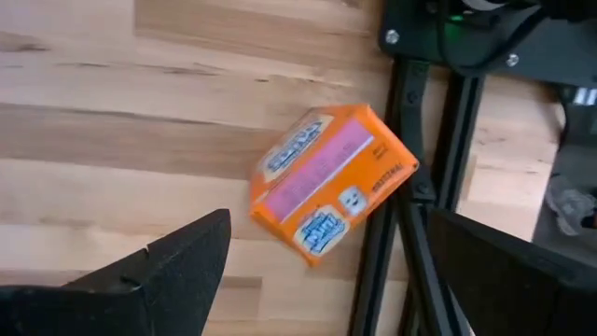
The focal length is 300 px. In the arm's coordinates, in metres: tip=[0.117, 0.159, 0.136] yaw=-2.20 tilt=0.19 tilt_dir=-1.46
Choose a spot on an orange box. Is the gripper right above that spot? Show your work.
Orange box: at (339, 163)
Going straight down, the gripper lands at: (320, 197)
Gap right in the image ~ 0.009 m
Gap up in the image ~ 0.014 m
Image right, in the arm's axes = (cos(yaw), sin(yaw)) = (cos(-2.20), sin(-2.20)) = (-0.589, -0.808)
Image up, in the arm's axes = (-sin(yaw), cos(yaw)) = (0.808, -0.589)
Move = gap right * image right + gap up * image up = 0.009 * (-0.589, -0.808) + 0.014 * (0.808, -0.589) = (0.006, -0.016) m
Target = tip + move = (0.117, 0.159) + (0.006, -0.016) = (0.123, 0.143) m
Distance to move = sqrt(0.006**2 + (-0.016)**2) = 0.017 m
Lined up (within 0.02 m)? 0.017 < 0.02, so yes
